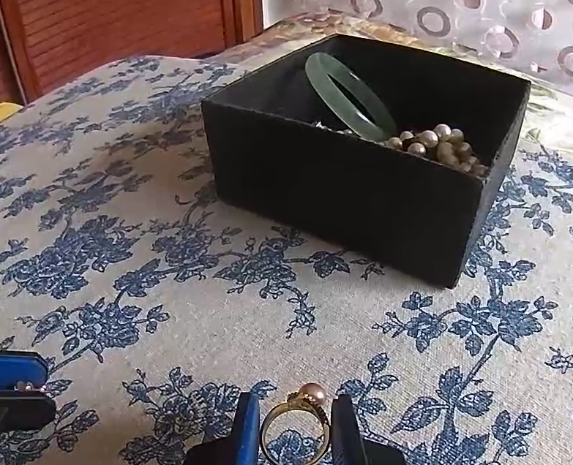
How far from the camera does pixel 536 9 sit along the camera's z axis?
153.7 centimetres

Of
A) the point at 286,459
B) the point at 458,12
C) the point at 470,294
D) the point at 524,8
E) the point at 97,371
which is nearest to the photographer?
the point at 286,459

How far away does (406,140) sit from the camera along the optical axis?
0.209 m

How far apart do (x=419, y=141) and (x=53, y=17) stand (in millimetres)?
932

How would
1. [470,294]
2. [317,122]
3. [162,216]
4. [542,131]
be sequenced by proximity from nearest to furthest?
[470,294]
[162,216]
[317,122]
[542,131]

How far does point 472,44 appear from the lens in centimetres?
179.7

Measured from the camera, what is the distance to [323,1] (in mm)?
2051

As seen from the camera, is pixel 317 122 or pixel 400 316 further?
pixel 317 122

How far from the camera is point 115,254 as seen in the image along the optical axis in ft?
0.683

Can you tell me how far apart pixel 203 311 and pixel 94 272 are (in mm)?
63

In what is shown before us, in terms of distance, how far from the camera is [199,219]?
0.223 m

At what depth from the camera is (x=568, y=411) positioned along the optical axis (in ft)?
0.434

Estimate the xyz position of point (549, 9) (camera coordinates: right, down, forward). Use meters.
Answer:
(1.080, -0.987, 1.502)

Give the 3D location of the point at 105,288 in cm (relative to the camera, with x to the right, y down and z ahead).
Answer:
(-8.2, 2.3, 19.1)

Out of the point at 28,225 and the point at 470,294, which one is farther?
the point at 28,225

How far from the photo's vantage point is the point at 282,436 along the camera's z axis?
0.136 m

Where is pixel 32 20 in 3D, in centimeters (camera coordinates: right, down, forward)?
(-52.1, -46.2, 75.7)

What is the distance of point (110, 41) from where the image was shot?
3.155 feet

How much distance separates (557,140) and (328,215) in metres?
0.919

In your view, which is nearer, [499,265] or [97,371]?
[97,371]

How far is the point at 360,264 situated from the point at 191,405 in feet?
0.305

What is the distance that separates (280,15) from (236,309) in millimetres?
2351

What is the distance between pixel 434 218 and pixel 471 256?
47 millimetres
